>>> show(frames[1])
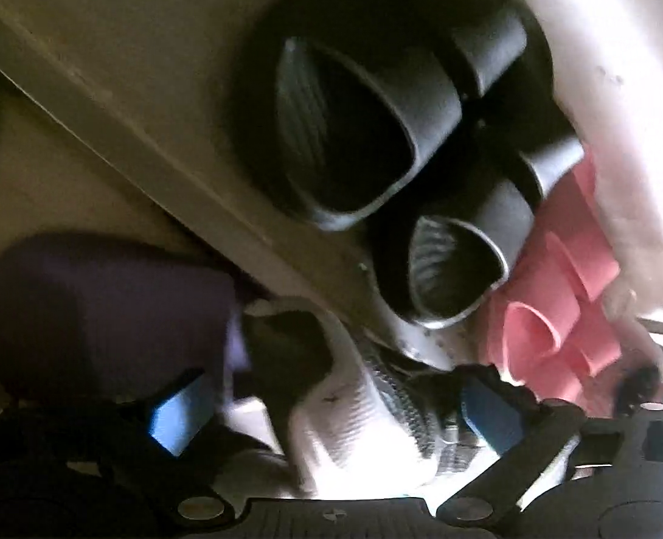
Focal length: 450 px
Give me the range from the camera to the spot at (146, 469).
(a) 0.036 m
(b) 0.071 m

b

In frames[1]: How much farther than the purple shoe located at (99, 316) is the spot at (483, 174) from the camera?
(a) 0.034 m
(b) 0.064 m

b

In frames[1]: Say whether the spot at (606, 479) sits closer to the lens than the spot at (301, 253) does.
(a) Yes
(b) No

a

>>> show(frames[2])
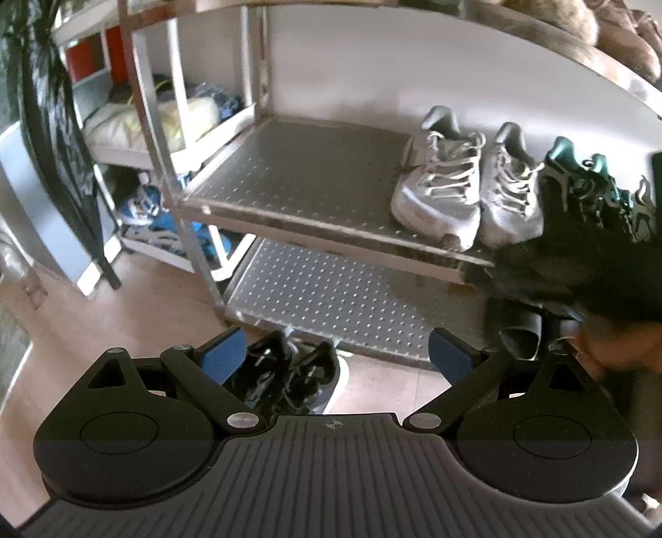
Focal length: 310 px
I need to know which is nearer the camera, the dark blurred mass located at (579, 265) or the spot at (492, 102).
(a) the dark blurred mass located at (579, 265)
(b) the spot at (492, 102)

a

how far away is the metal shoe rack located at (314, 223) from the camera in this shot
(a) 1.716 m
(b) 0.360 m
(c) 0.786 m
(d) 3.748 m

b

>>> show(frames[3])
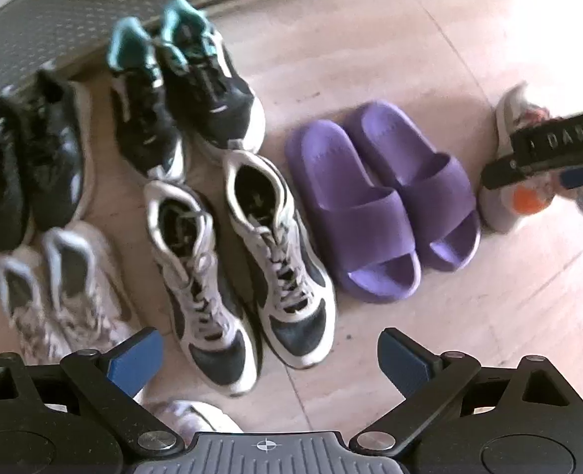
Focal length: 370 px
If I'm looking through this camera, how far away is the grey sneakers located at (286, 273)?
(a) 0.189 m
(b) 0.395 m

b

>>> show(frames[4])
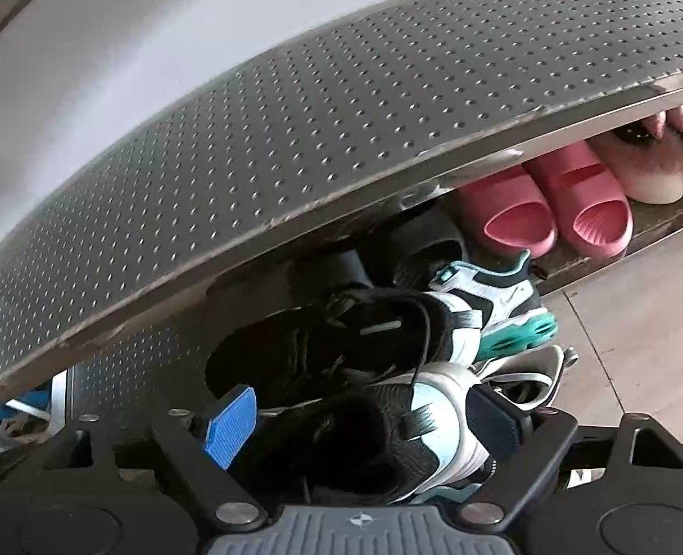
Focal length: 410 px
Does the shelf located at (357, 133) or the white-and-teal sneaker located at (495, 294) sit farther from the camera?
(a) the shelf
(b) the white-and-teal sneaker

b

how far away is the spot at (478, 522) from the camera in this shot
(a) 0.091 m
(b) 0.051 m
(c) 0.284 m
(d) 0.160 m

b

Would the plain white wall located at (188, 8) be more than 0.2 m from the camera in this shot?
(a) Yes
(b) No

a

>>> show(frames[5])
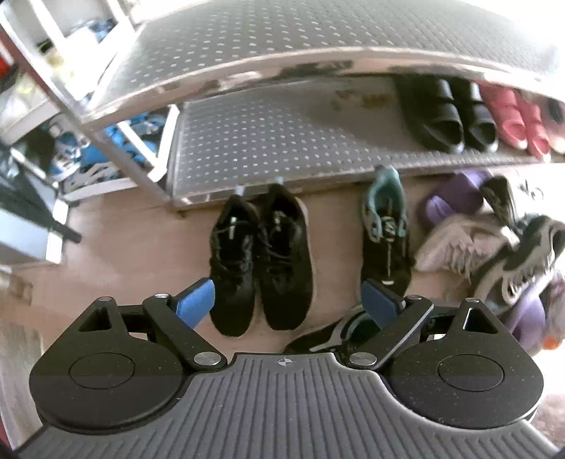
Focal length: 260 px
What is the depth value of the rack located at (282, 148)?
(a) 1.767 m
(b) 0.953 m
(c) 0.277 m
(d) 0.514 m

d

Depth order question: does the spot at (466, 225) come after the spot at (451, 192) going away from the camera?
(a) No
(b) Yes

a

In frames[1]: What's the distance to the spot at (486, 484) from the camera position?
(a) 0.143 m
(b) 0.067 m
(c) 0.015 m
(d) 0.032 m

b

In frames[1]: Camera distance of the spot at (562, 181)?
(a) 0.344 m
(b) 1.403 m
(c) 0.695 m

a

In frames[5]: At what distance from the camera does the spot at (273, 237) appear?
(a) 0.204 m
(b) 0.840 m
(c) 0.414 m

c

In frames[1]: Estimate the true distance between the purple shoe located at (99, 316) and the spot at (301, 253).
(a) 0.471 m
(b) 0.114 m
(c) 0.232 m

b

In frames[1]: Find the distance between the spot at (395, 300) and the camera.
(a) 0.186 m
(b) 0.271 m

b

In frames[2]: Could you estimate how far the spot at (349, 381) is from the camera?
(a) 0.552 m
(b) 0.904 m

a

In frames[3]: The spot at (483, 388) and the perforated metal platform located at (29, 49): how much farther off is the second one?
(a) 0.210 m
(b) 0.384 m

b

